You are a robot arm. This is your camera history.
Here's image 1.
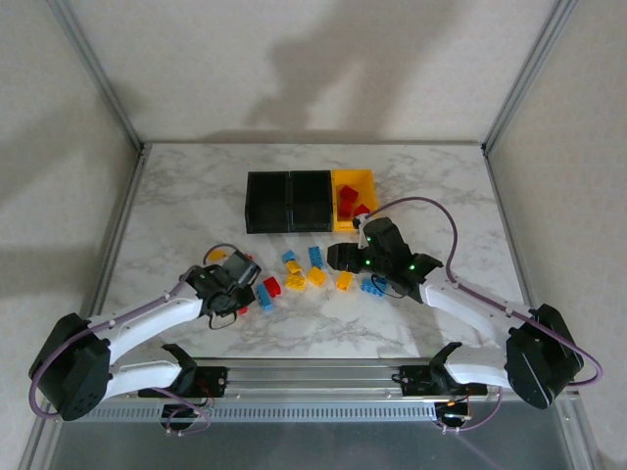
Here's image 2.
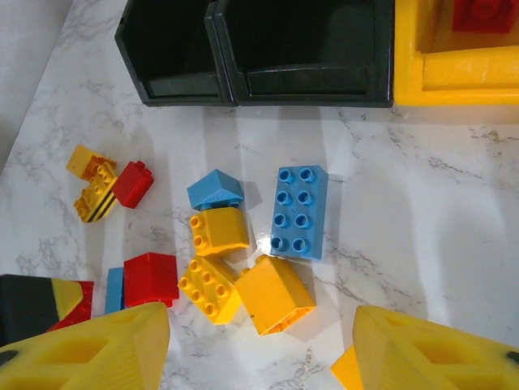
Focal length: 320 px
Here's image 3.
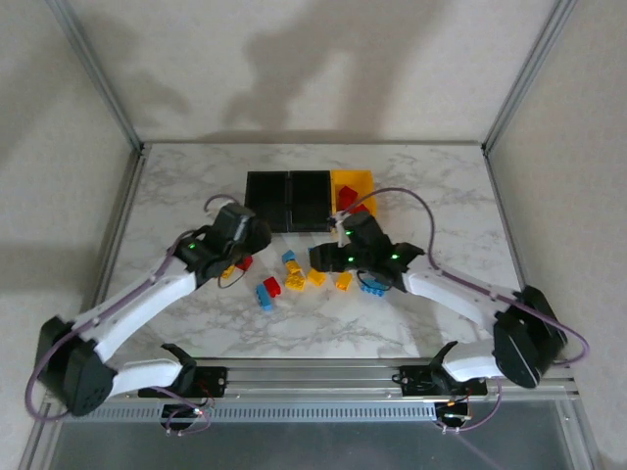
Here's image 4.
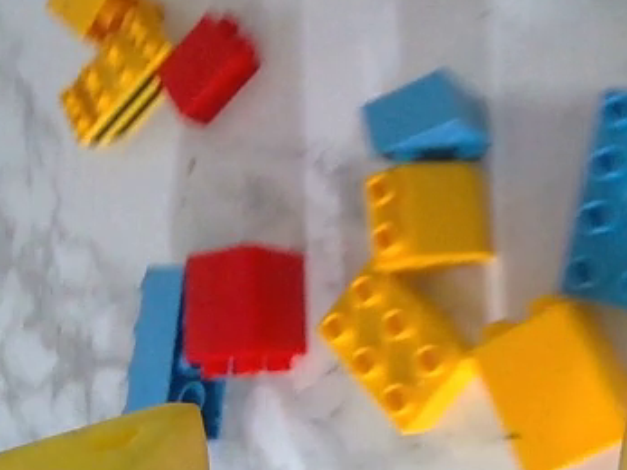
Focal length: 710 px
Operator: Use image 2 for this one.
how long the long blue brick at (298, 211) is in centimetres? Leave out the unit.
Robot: 6.2
